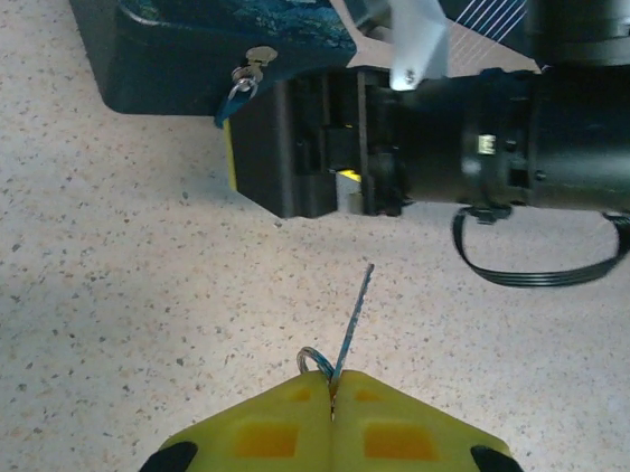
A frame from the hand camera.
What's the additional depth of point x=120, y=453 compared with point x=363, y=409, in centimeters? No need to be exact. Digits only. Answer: 12
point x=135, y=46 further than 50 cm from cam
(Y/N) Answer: N
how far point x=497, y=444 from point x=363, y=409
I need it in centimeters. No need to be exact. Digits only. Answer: 2
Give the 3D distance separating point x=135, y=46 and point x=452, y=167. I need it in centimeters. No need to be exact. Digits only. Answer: 19
